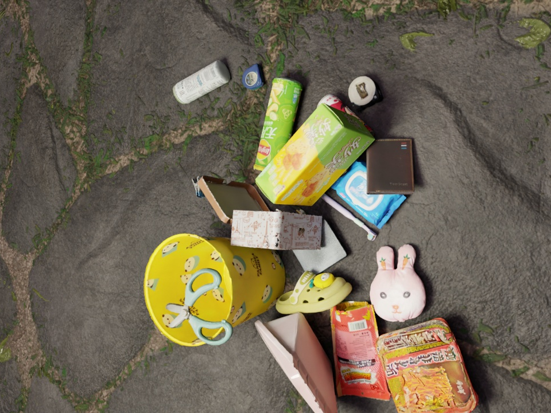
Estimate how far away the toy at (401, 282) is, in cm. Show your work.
Edge pixels: (403, 244), (403, 322)
Actual size across the view: about 16.2 cm
Size in the image = 322 - 244 = 78 px
Focal length: about 530 px
Depth = focal length * actual size / size in the image = 530 * 16.2 / 78 = 110.1 cm
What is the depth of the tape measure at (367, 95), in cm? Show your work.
Edge pixels: (349, 101), (378, 86)
Actual size across the view: about 7.0 cm
Size in the image = sqrt((378 - 349)^2 + (101 - 86)^2) = 33 px
Depth = focal length * actual size / size in the image = 530 * 7.0 / 33 = 112.4 cm
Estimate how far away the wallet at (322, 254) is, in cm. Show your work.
Edge pixels: (298, 261), (337, 237)
Actual size across the view: about 10.3 cm
Size in the image = sqrt((337 - 298)^2 + (261 - 237)^2) = 46 px
Depth = focal length * actual size / size in the image = 530 * 10.3 / 46 = 118.7 cm
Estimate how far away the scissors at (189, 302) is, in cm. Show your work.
Edge pixels: (206, 268), (207, 344)
Actual size across the view: about 15.0 cm
Size in the image = sqrt((207 - 206)^2 + (344 - 268)^2) = 76 px
Depth = focal length * actual size / size in the image = 530 * 15.0 / 76 = 104.6 cm
